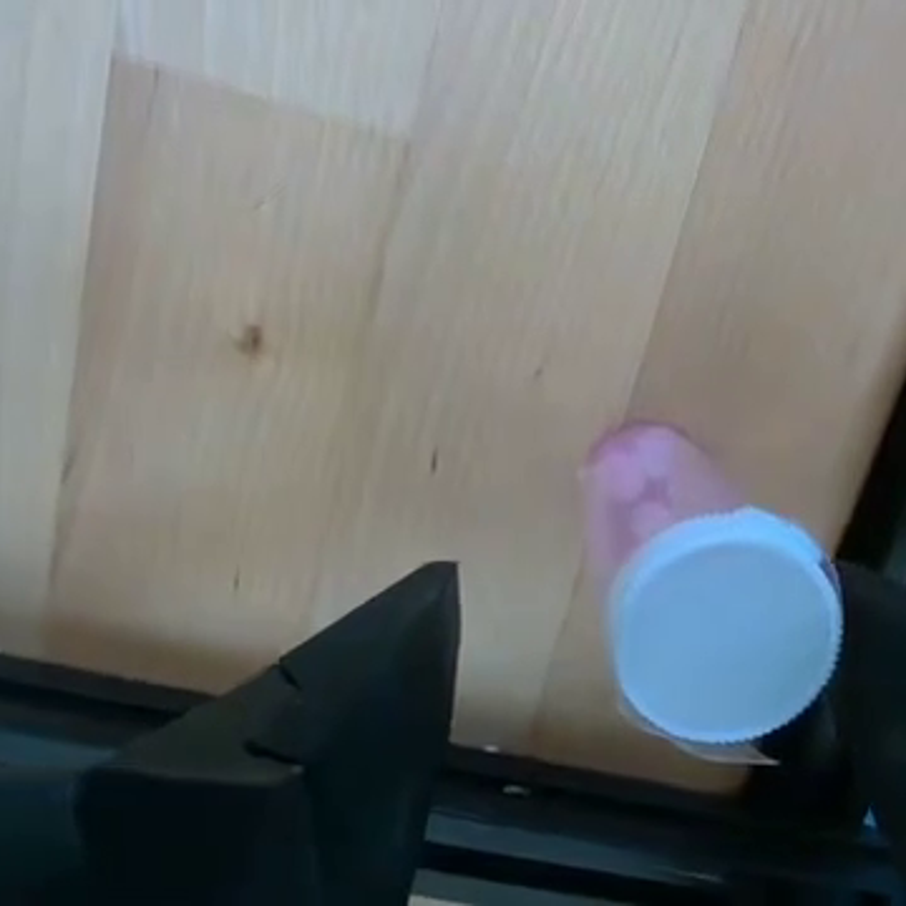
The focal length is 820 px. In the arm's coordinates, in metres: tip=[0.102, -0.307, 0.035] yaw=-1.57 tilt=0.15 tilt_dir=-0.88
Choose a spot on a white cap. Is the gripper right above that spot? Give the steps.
White cap: at (726, 595)
Spot straight below the gripper: (631, 602)
Error right in the image: about 0.007 m
Error up in the image: about 0.008 m
Image right, in the arm's axes = (cos(yaw), sin(yaw)) = (cos(-1.57), sin(-1.57)) = (0.001, -1.000)
Image up, in the arm's axes = (-sin(yaw), cos(yaw)) = (1.000, 0.001)
Move = error right * image right + error up * image up = 0.007 * (0.001, -1.000) + 0.008 * (1.000, 0.001) = (0.008, -0.007) m
Target = tip + move = (0.102, -0.307) + (0.008, -0.007) = (0.110, -0.314) m
Length of the move = sqrt(0.008^2 + (-0.007)^2) = 0.011 m
Lined up (within 0.02 m)? 0.011 < 0.02, so yes
